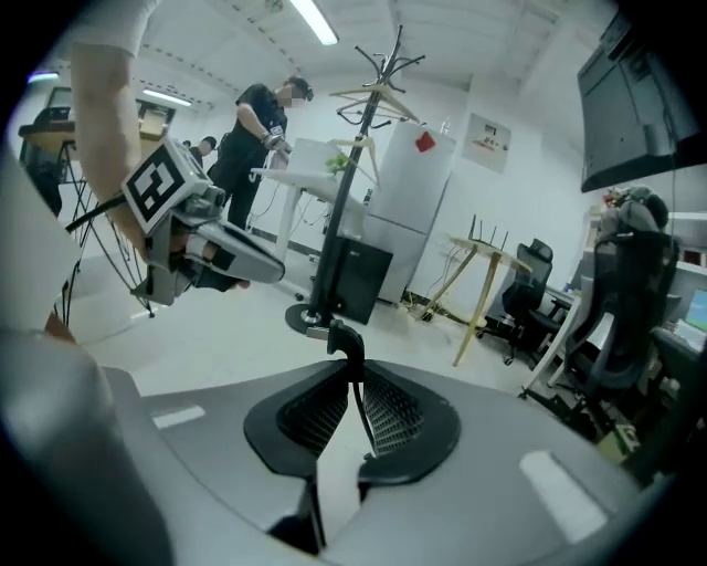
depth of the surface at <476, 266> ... 1.4 m
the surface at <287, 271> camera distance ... 1.5 m
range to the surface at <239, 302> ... 0.8 m
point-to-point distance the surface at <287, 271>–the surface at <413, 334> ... 1.2 m
